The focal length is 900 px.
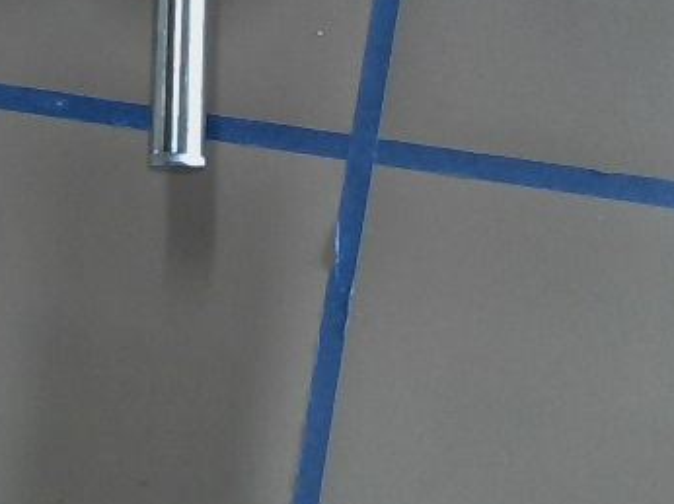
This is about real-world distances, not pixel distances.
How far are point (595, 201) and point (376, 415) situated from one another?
0.11 m

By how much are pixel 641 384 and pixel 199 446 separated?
0.547ft

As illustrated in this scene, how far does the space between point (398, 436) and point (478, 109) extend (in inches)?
4.98

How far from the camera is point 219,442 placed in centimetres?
34.7

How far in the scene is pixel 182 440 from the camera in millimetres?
348

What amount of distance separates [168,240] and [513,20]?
15.5 cm

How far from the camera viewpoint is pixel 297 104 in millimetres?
340

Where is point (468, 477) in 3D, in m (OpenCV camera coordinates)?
(0.049, 0.084, 0.346)

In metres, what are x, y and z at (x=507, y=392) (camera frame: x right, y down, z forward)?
(0.063, 0.052, 0.344)

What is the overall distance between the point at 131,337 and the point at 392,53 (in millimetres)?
148

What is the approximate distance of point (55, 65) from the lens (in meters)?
0.34

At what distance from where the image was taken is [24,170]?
343mm

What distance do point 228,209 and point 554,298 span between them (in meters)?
0.13

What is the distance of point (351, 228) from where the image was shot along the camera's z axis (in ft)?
1.12

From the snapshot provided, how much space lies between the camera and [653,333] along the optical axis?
342mm

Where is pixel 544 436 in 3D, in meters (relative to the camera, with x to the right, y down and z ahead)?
(0.077, 0.068, 0.345)

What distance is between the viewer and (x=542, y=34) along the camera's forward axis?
1.105 ft

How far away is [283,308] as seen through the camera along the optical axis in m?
0.34
